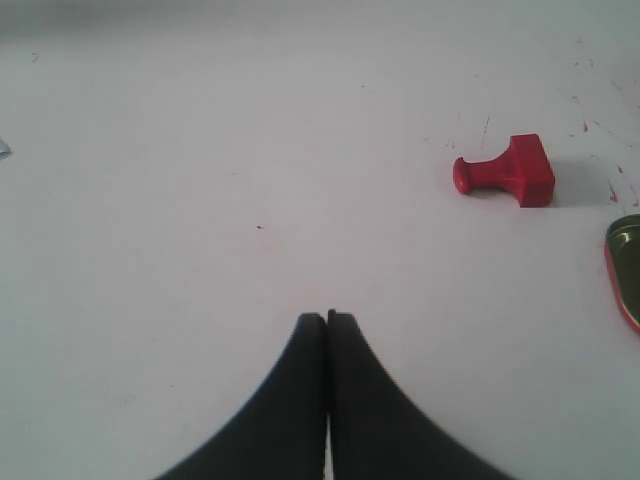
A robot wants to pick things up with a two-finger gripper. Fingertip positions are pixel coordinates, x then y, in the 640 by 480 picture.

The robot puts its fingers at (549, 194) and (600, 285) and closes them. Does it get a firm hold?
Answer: No

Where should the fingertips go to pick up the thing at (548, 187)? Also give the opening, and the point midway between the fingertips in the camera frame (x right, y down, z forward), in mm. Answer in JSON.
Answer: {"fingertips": [[488, 151], [540, 213]], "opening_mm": 57, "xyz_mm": [117, -23, 299]}

